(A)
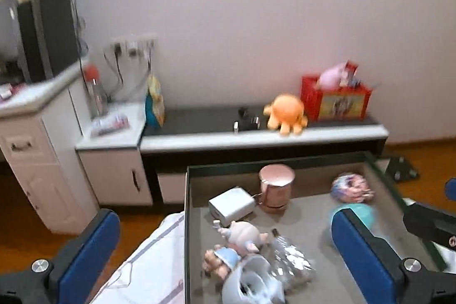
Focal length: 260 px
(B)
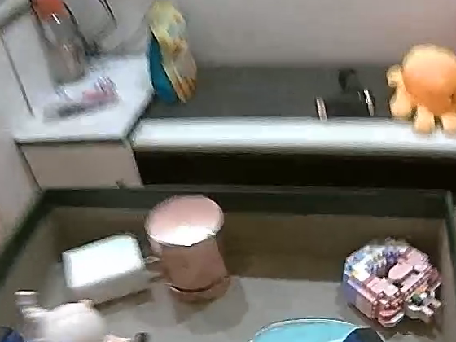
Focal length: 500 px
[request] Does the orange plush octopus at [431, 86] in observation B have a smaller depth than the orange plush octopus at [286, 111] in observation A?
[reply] yes
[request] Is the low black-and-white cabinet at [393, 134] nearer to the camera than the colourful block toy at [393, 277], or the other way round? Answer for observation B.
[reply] colourful block toy
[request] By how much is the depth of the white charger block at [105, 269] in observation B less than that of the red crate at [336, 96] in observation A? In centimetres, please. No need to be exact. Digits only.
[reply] 81
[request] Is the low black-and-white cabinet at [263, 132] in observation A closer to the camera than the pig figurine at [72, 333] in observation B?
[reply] no
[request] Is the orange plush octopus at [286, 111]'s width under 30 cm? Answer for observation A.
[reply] yes
